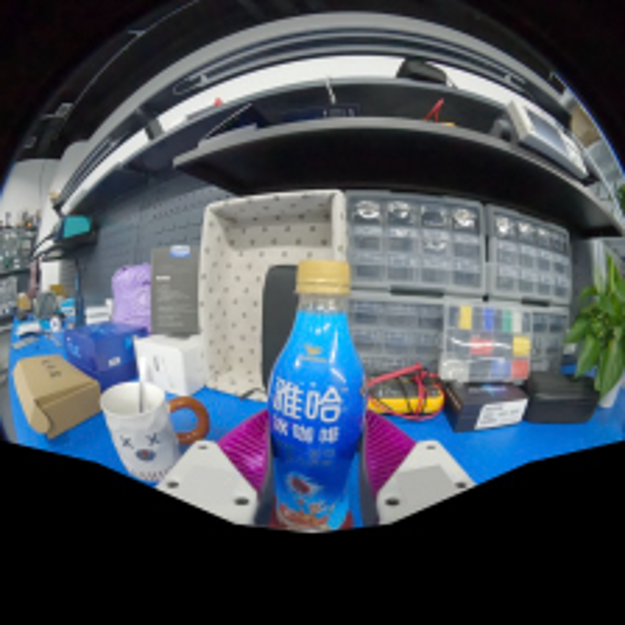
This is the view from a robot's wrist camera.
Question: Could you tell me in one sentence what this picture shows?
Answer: A gripper holds a bottled drink above a blue work table crowded with a mug, boxes, a patterned bin, clear storage drawers and a plant.

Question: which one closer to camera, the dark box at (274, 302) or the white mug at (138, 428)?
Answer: The white mug.

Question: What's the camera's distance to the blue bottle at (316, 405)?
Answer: 10 cm.

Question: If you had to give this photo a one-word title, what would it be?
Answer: Workbench

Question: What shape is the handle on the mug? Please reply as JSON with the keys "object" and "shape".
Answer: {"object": "mug handle", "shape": "curved loop"}

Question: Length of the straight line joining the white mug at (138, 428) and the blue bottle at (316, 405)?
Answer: 18 cm.

